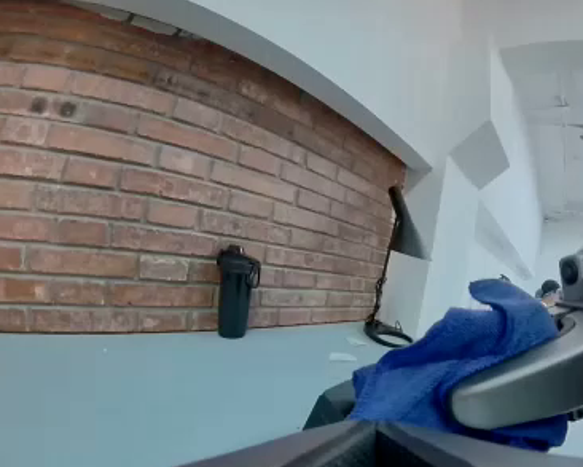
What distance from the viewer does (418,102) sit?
80.3 centimetres

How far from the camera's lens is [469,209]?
945mm

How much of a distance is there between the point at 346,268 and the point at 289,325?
28.1cm

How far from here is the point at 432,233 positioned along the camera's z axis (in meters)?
0.814

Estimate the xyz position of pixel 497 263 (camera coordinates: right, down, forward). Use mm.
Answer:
(2104, 207, 1888)

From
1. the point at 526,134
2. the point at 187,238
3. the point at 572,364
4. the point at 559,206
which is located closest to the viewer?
the point at 572,364

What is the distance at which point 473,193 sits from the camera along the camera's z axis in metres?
0.972

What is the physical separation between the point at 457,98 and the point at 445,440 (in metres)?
1.215

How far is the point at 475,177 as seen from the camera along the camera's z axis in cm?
93.9

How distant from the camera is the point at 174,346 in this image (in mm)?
472

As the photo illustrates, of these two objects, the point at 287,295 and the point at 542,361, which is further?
the point at 287,295

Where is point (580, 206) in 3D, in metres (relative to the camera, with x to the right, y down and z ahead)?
(4.992, -0.948, 2.432)

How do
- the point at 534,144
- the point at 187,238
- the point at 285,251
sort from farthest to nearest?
the point at 534,144 → the point at 285,251 → the point at 187,238

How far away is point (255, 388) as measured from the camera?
348 millimetres

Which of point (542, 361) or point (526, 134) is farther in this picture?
point (526, 134)

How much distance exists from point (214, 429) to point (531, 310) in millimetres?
343

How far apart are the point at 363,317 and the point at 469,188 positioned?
31.12 inches

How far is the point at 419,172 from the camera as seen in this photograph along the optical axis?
0.923 metres

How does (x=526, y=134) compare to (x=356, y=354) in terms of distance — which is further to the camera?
(x=526, y=134)

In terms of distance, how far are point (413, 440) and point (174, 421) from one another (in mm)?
312

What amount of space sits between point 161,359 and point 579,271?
22.65 inches

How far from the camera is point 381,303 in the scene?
91.5 cm

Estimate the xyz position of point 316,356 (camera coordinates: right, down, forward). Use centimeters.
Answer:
(4.3, 27.0, 49.3)
